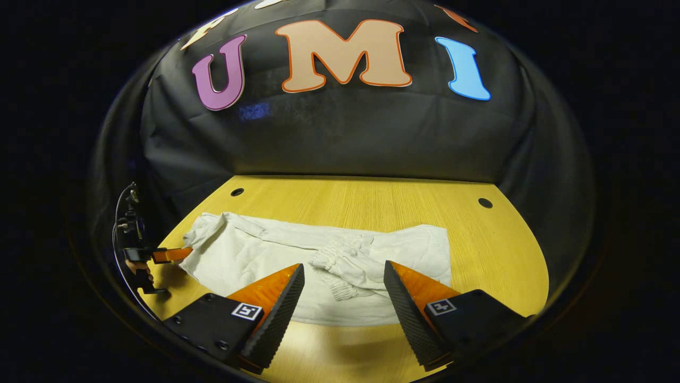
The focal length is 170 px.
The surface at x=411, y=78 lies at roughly 0.348 metres from the camera.
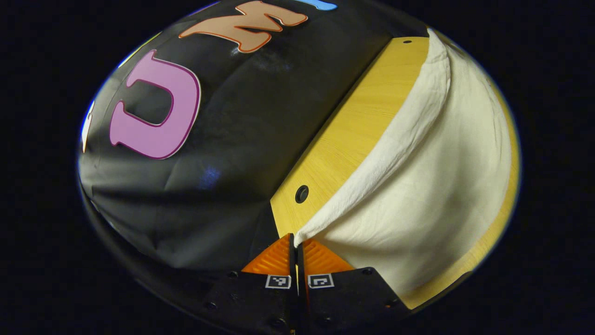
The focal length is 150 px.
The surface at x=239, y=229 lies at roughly 0.439 metres from the camera.
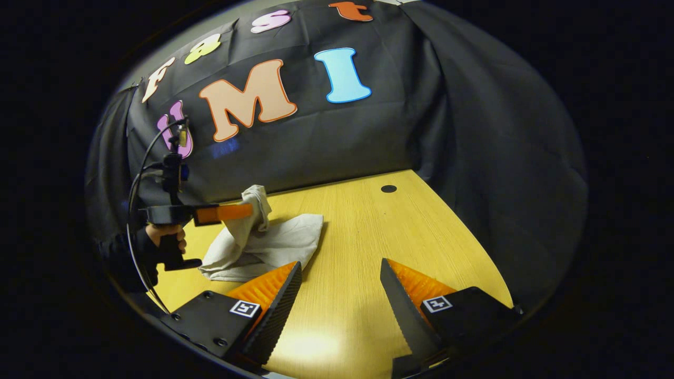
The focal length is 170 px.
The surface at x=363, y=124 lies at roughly 0.577 metres from the camera.
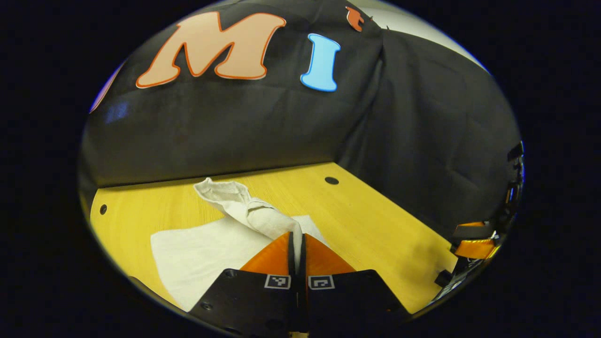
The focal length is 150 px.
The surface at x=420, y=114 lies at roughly 0.586 metres from the camera.
